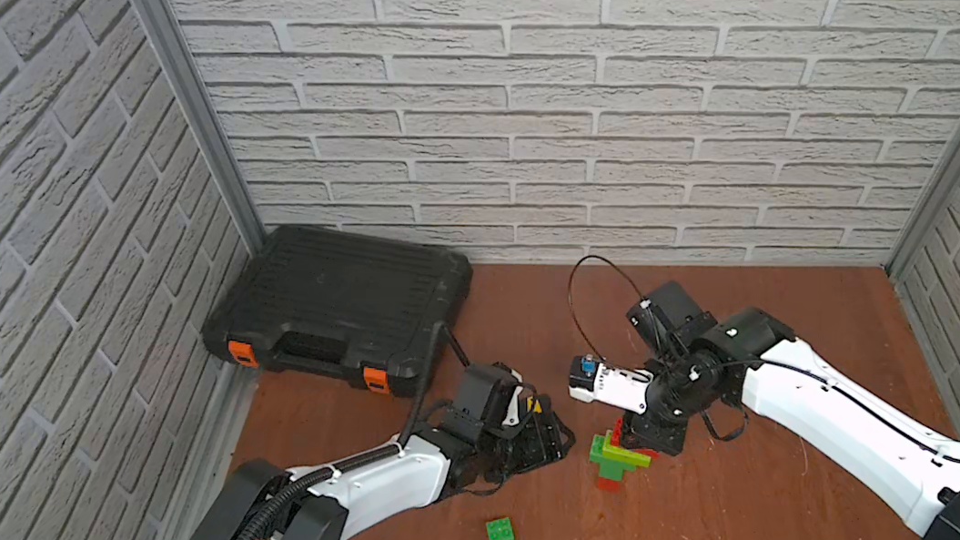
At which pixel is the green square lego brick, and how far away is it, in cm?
(500, 532), 87.4 cm
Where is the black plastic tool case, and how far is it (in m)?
(370, 312), 1.075 m
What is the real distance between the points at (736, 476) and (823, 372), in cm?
45.6
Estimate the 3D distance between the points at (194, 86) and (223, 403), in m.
0.495
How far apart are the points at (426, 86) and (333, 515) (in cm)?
73.1
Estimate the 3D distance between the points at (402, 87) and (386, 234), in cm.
30.0
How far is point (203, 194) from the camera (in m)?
1.055
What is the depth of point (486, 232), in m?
1.228
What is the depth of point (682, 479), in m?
0.961
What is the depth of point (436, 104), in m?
1.020
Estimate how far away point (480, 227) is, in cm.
121.2
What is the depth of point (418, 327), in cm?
103.8
